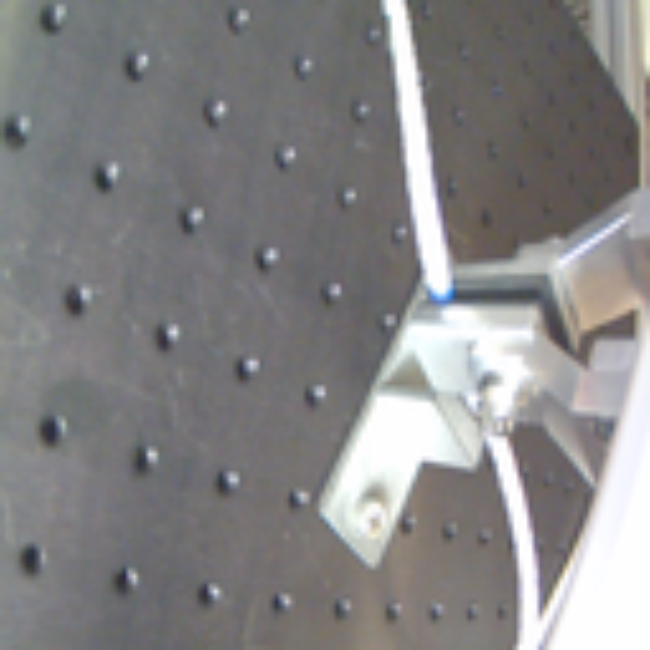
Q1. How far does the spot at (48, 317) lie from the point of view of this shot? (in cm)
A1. I'd say 11.8 cm.

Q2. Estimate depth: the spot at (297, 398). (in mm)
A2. Roughly 161 mm.

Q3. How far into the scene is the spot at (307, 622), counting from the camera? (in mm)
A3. Around 161 mm.

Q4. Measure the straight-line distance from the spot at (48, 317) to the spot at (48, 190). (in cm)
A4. 2.3 cm or so.

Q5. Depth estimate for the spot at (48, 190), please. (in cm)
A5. Close to 11.9 cm.

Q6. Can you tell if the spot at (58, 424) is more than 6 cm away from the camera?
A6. yes

